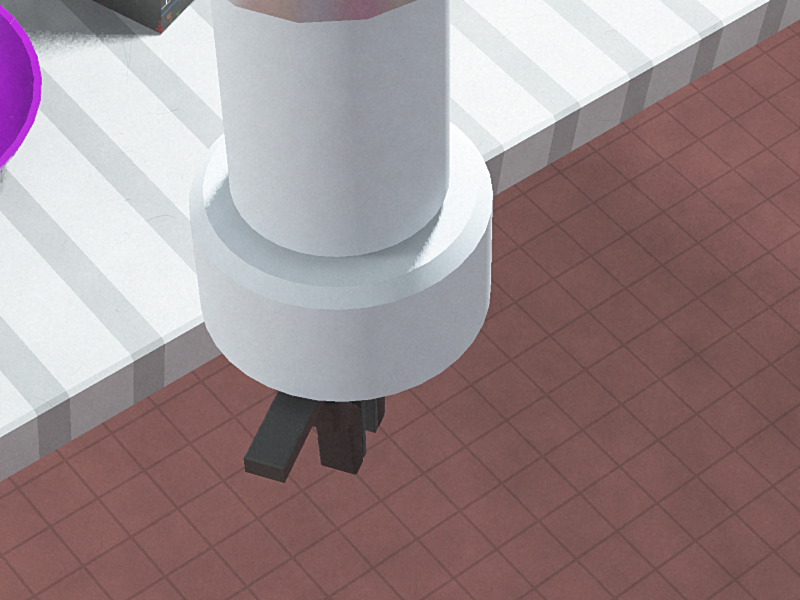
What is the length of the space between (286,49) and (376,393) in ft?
0.323

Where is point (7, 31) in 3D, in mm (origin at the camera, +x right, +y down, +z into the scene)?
(-149, -102, 854)

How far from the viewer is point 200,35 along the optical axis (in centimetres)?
90.6

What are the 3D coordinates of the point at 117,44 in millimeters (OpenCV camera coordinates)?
(-113, -102, 899)

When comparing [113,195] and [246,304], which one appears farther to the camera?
[113,195]

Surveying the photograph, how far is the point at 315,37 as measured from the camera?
0.445 meters

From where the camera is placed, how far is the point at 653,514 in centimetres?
177.6

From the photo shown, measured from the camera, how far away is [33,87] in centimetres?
83.2

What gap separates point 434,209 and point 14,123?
0.374 meters

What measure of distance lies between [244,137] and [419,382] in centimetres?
7.7

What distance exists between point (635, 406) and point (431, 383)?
0.168 m

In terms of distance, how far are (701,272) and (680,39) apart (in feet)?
3.356

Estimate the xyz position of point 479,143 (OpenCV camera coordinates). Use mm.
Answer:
(31, -61, 883)

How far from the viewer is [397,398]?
5.986ft

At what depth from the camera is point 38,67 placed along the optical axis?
2.752 ft

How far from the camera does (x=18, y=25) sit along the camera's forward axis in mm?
852

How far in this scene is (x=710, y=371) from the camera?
187.2 cm

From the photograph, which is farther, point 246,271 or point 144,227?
point 144,227

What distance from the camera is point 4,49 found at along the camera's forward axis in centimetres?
85.6

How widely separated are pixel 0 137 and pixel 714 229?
1.209 metres
